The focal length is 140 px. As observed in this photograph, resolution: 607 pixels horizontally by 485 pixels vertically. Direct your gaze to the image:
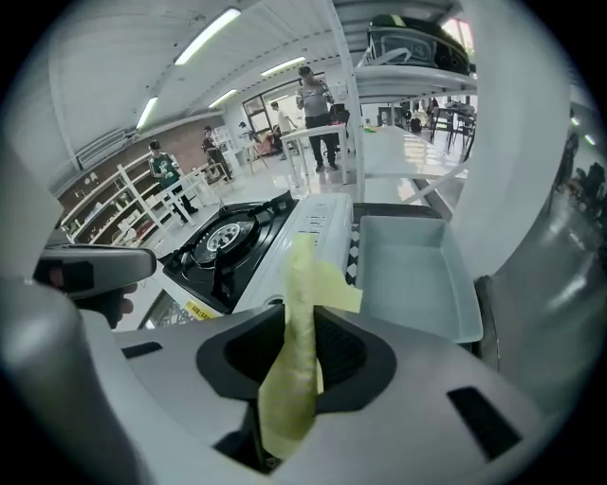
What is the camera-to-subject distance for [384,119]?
1482 mm

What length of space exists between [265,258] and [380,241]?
205mm

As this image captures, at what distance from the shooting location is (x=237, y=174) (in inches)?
150.61

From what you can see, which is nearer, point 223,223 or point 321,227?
point 321,227

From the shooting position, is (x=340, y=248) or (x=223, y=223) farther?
(x=223, y=223)

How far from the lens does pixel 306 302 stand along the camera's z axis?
0.339 feet

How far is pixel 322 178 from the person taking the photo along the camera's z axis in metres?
2.168

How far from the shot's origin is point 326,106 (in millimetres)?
1720

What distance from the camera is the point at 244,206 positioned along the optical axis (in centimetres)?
30.2

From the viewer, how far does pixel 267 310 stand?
0.304 feet

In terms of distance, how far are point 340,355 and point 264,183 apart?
3007 millimetres

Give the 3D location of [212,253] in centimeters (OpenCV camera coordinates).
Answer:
(-13.9, 2.6, 20.8)

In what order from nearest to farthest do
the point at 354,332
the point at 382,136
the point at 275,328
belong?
the point at 354,332 < the point at 275,328 < the point at 382,136

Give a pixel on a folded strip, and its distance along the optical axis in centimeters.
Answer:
(296, 322), 10.0 centimeters

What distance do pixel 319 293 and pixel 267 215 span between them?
172 mm

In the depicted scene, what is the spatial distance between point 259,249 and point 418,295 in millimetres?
236

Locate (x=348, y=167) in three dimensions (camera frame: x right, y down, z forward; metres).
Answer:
(0.824, -1.180, 2.194)

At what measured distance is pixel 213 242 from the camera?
23.1cm
